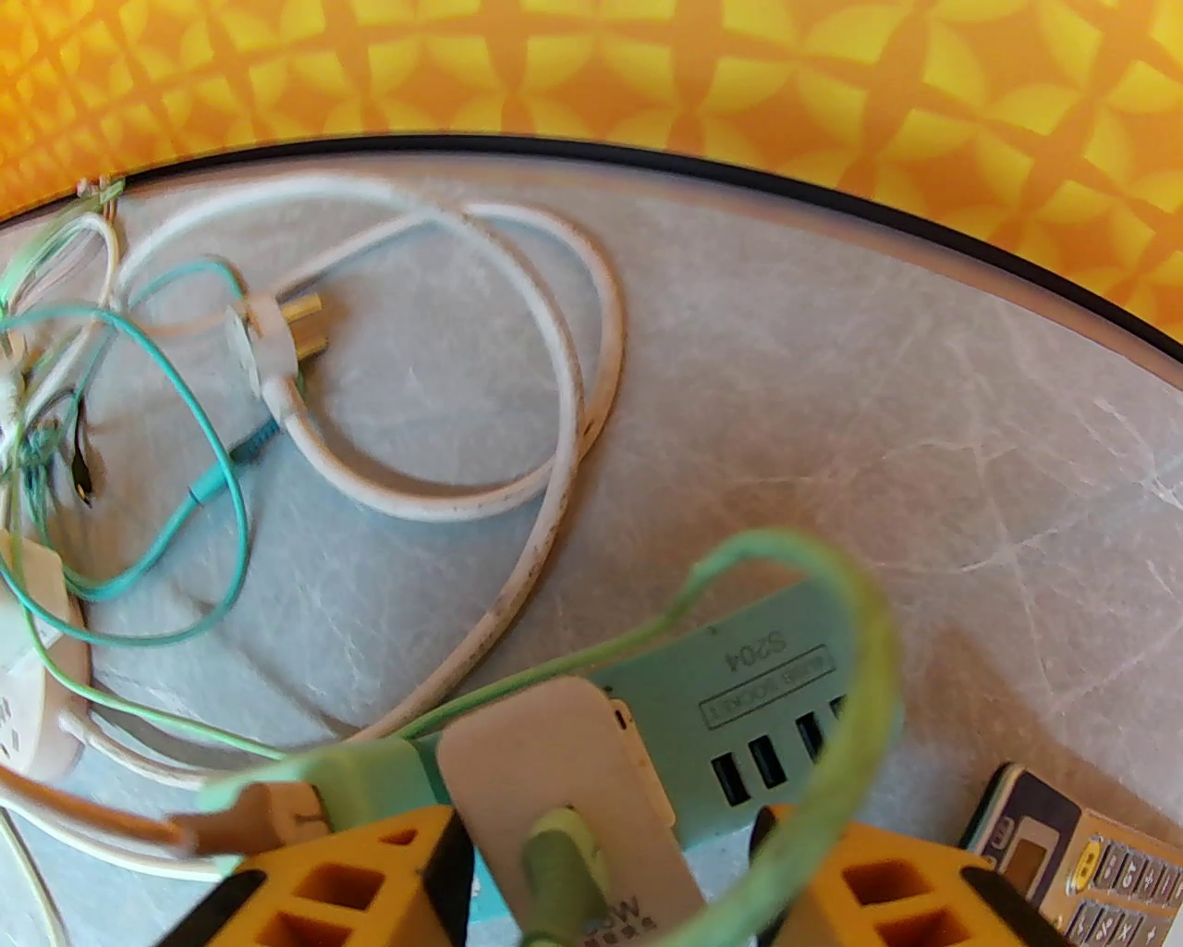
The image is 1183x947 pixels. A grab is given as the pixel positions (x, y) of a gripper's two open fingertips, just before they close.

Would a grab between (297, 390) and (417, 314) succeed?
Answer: No

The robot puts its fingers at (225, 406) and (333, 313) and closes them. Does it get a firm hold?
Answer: Yes

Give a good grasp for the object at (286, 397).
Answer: [[238, 426], [345, 339]]

